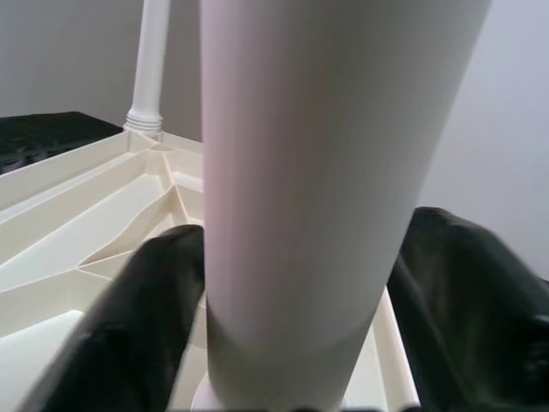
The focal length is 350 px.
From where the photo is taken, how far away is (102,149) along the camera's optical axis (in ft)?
1.245

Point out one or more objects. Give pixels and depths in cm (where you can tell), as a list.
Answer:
- tabletop (94, 232)
- white leg (317, 156): 5.2 cm

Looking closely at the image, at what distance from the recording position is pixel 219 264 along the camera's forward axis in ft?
0.213

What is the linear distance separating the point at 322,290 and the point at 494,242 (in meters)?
0.037

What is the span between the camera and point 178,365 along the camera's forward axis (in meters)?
0.067

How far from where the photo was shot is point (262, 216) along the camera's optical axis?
56 millimetres

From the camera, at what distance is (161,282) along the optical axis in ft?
0.213

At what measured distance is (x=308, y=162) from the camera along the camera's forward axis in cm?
5.3

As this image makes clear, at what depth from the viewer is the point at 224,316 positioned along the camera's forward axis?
2.75 inches

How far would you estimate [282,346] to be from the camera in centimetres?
6.7

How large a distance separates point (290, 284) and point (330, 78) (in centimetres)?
3.4

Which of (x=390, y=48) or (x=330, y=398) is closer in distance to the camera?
(x=390, y=48)

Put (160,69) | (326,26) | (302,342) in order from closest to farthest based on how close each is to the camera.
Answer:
(326,26)
(302,342)
(160,69)

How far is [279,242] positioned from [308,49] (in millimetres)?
29

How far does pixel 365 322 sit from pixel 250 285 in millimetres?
27

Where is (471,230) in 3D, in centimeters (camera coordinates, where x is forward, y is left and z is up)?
(7.1, -4.1, -0.5)

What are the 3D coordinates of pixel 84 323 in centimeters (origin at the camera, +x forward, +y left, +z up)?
(5.8, 3.2, -2.0)

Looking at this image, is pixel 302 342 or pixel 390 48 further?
pixel 302 342
